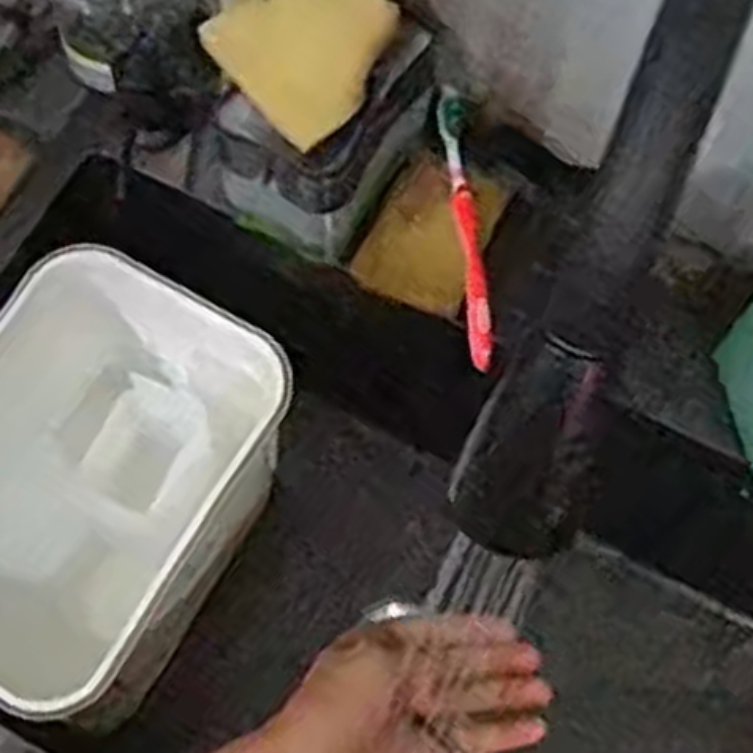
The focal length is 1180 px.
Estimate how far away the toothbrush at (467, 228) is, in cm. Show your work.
Edge pixels: (447, 85), (483, 373)
Real span across the view ~ 18.0 cm
Apparent span = sqrt((483 - 447)**2 + (373 - 85)**2) = 290 px
Depth = focal length * real span / apparent span = 1180 * 18.0 / 290 = 73.2 cm
